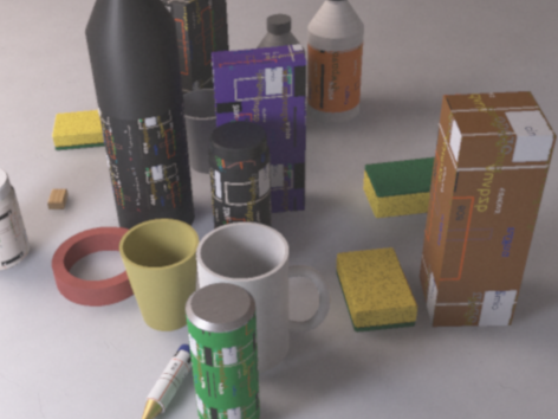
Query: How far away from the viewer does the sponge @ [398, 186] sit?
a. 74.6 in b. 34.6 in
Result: b
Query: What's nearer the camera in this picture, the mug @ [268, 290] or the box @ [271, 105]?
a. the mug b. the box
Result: a
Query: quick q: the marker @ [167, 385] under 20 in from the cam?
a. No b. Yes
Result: a
